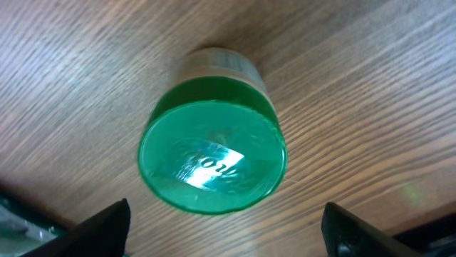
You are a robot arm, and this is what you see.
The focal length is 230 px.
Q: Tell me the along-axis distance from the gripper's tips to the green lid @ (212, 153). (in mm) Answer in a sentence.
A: The forward distance from the fingertips along the approach axis to the green lid @ (212, 153) is 12 millimeters.
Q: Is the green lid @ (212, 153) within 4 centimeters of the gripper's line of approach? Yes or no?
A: yes
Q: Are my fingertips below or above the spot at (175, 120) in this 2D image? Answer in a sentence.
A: The fingertips appear below the spot at (175, 120) in the 2D image.
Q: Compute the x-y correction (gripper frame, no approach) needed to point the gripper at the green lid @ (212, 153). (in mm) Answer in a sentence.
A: To line the gripper up with the green lid @ (212, 153) in its own frame, it should move 5 millimeters to the left and 21 millimeters up.
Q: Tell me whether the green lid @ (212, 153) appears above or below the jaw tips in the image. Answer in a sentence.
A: The green lid @ (212, 153) appears above the jaw tips in the image.
